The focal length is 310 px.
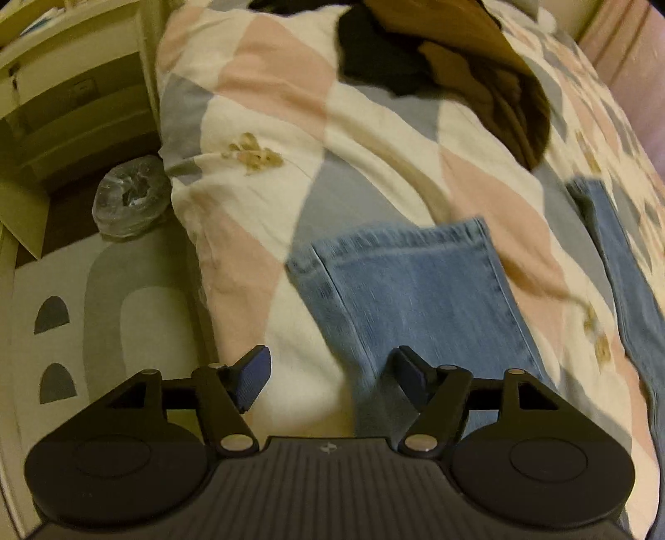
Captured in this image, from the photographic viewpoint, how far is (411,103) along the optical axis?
274mm

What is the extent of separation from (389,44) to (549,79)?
0.320 meters

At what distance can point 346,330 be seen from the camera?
0.515 feet

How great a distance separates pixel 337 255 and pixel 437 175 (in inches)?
5.30

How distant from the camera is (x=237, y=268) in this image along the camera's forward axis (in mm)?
176

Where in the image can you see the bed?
[374, 137]

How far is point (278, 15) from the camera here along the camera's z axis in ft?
0.869

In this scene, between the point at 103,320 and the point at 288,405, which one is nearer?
the point at 288,405

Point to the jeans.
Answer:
(420, 291)

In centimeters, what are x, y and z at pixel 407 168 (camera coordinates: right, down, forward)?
(6.5, -9.2, 24.0)

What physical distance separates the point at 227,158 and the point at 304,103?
0.091 m

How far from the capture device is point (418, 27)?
0.244 meters

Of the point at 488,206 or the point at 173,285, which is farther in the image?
the point at 173,285

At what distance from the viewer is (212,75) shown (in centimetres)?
24.9

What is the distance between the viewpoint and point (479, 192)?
23.7cm

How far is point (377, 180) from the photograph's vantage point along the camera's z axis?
0.762 ft

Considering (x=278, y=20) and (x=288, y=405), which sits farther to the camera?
(x=278, y=20)

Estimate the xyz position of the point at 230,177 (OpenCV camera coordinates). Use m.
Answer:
(-0.072, -0.075, 0.210)

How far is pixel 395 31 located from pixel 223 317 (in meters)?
0.331
